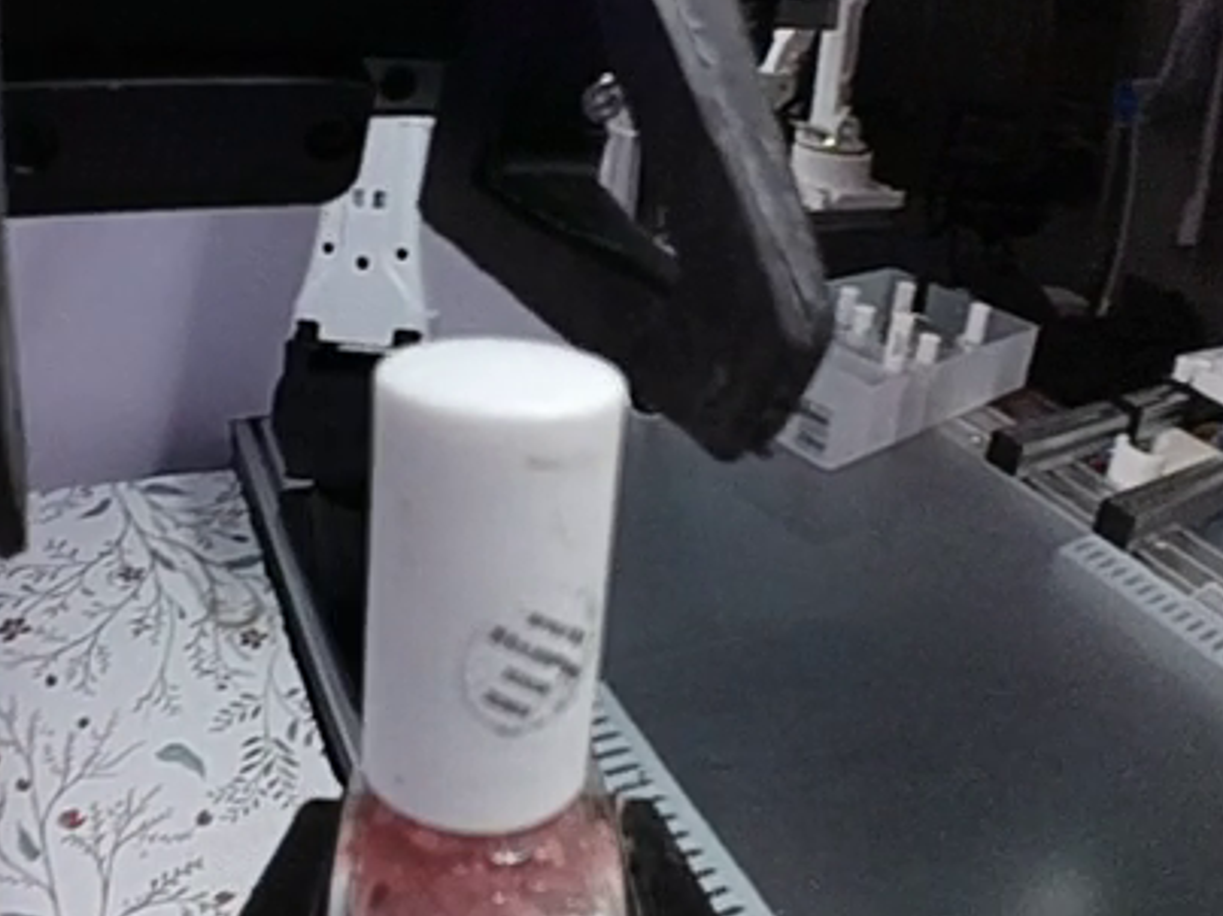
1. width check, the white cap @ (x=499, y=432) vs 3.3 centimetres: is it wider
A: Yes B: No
B: No
